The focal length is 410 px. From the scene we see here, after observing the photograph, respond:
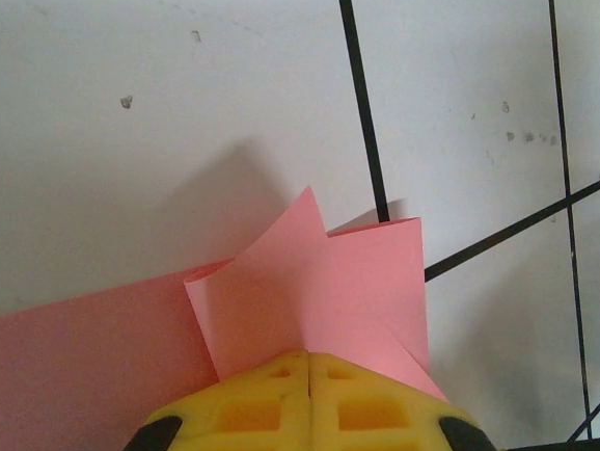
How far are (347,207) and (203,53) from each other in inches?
1.86

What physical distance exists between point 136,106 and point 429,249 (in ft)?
0.28

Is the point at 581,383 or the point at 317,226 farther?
the point at 581,383

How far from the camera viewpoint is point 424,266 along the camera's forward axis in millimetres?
117

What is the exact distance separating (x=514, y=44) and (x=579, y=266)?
9.6 centimetres

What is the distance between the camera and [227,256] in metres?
0.08

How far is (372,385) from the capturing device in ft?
0.24

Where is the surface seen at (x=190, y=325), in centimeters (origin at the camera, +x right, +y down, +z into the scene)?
(-2.2, 2.0, 8.1)

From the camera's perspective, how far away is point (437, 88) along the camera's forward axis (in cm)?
11.7

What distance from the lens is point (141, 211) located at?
2.94 inches

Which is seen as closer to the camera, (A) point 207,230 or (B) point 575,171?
(A) point 207,230

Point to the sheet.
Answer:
(320, 284)

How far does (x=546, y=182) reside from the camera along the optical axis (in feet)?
0.50

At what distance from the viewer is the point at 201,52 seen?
79 millimetres

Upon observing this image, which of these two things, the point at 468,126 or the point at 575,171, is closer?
the point at 468,126

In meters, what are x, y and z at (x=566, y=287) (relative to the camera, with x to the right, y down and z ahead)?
(0.108, 0.025, 0.165)

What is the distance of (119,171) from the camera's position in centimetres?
7.2

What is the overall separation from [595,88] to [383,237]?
0.14m
